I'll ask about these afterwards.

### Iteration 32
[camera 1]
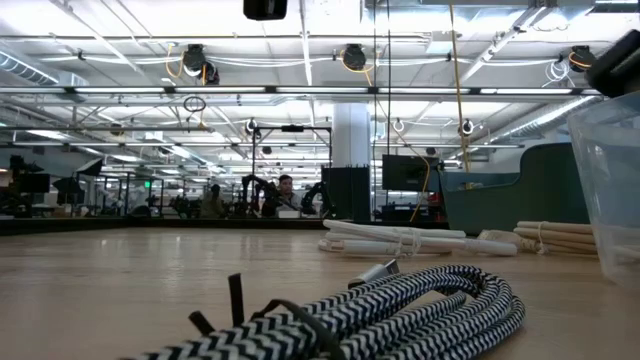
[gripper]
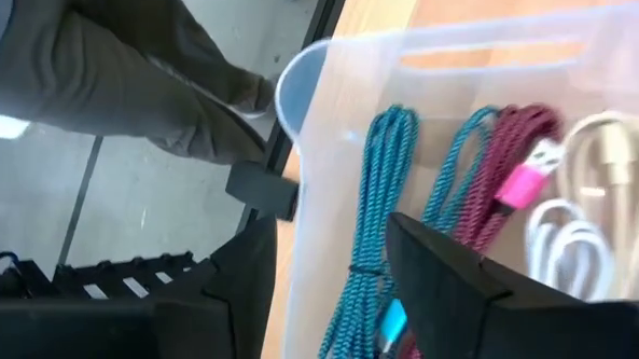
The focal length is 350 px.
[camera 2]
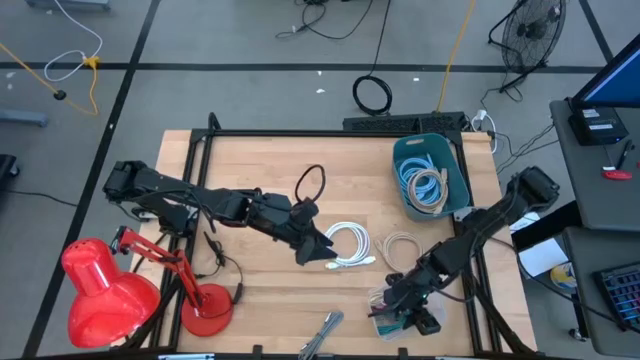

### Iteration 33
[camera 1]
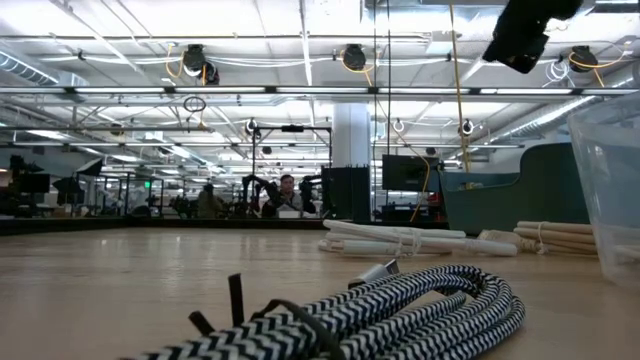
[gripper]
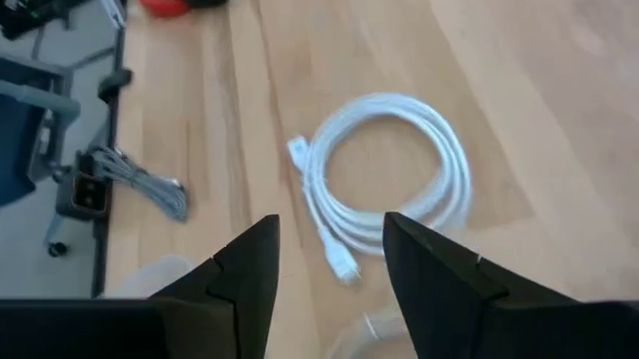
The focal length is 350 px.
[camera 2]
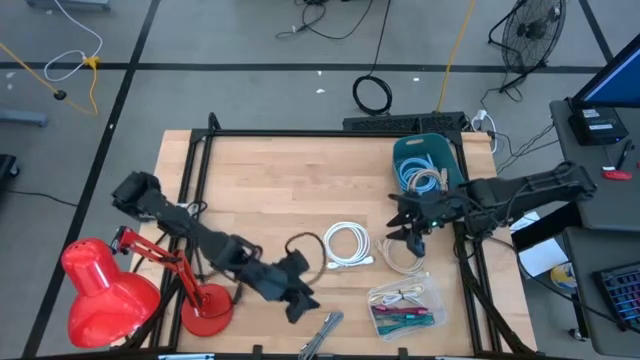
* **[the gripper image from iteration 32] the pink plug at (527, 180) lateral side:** right
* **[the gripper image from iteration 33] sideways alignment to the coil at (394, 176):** right by 8 cm
